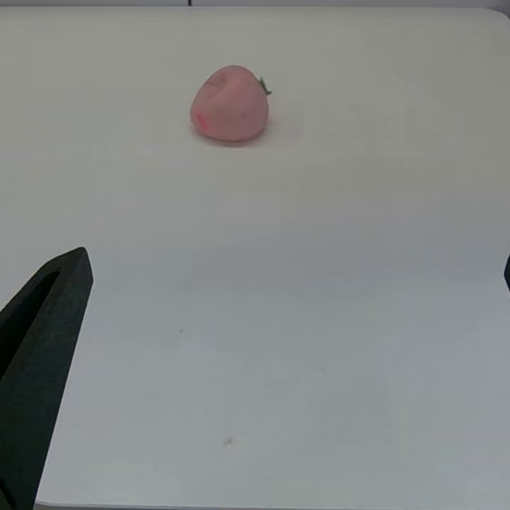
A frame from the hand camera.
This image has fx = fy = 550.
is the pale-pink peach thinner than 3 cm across No.
